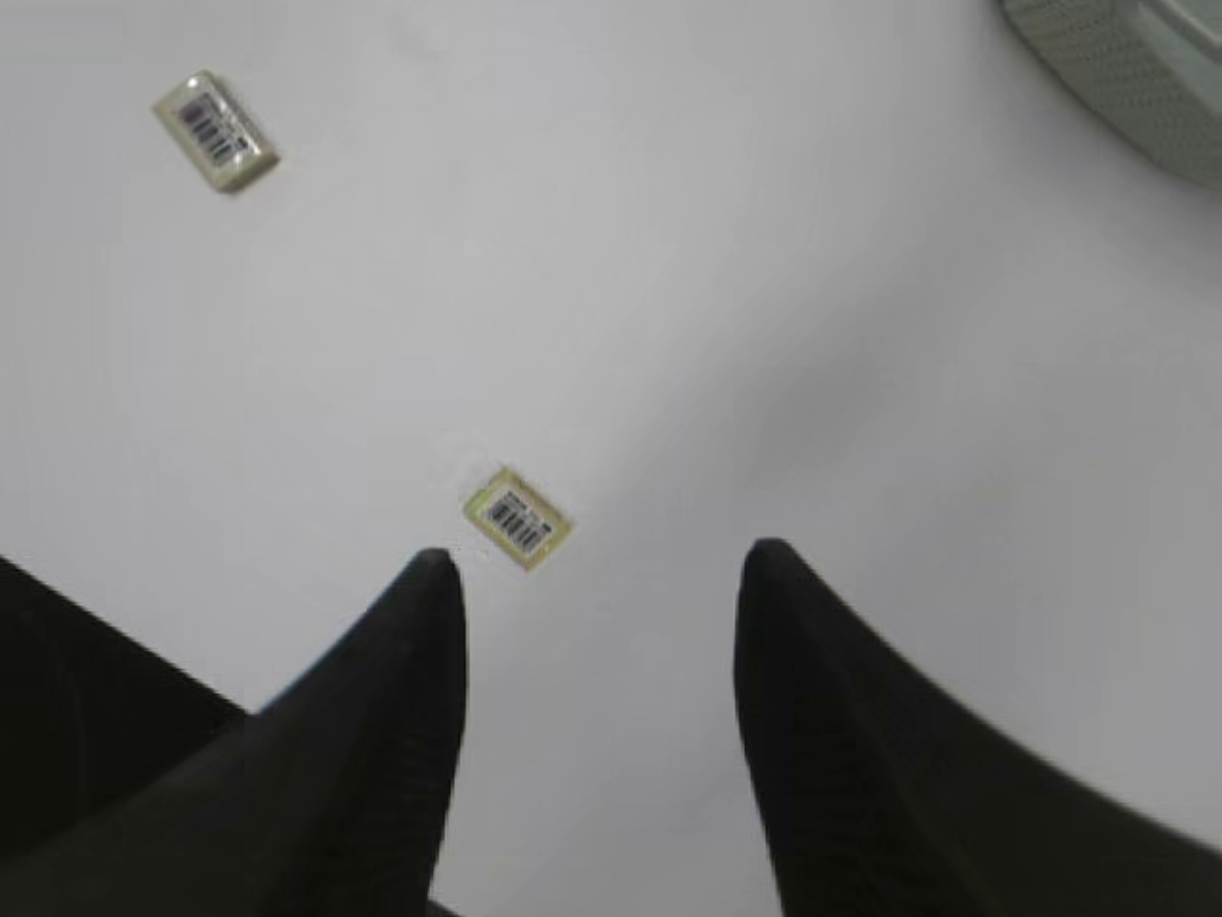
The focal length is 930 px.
1. Length of the eraser?
3 centimeters
2. Depth estimate for the eraser, please.
32 centimeters
3. Would the eraser go between two walls 0.98 centimeters apart?
Nope
